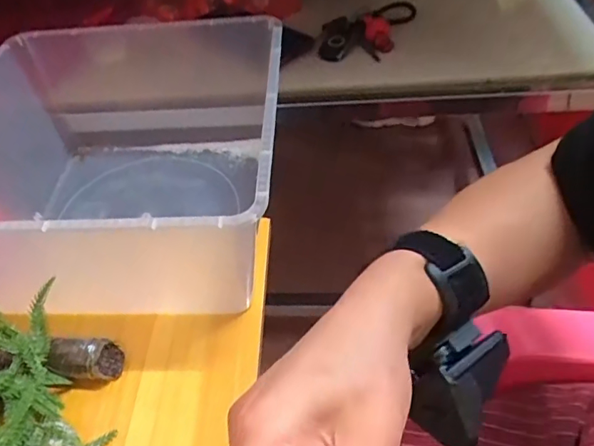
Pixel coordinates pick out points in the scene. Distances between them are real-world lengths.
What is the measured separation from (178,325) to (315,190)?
83.8 cm

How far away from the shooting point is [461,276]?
0.26m

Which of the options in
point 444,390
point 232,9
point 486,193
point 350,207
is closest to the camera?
point 444,390

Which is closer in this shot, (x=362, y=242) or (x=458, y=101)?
(x=458, y=101)

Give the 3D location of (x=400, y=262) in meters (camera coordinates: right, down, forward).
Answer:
(0.051, 0.019, 0.258)

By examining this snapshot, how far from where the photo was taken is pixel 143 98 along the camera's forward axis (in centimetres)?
63.9

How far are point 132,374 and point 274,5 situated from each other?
576 mm

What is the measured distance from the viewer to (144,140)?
24.72 inches

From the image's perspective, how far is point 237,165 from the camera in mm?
588

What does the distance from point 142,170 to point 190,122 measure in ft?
0.27

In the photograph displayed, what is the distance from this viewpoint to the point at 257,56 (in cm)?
54.7

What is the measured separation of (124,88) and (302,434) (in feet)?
1.80

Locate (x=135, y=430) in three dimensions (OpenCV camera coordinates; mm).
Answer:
(-121, 156, 376)

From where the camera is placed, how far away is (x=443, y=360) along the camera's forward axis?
0.27 m

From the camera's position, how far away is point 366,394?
20.0 cm

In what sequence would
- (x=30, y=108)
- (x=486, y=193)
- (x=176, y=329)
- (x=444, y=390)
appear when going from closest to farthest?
(x=444, y=390) < (x=486, y=193) < (x=176, y=329) < (x=30, y=108)

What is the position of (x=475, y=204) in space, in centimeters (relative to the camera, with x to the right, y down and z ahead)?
(10.4, -1.1, 30.9)

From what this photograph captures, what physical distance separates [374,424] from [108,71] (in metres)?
0.55

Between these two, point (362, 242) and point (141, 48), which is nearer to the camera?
point (141, 48)

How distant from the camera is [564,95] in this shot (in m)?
0.62

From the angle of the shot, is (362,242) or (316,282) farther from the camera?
(316,282)

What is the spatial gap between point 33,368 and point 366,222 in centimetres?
93.8

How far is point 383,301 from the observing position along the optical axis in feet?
0.76
